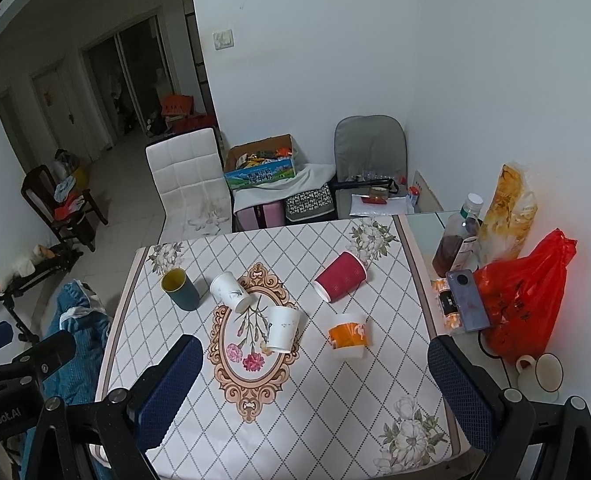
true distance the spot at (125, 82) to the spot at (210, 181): 416.5 centimetres
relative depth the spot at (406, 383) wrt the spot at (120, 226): -172.0 centimetres
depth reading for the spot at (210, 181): 139.2 centimetres
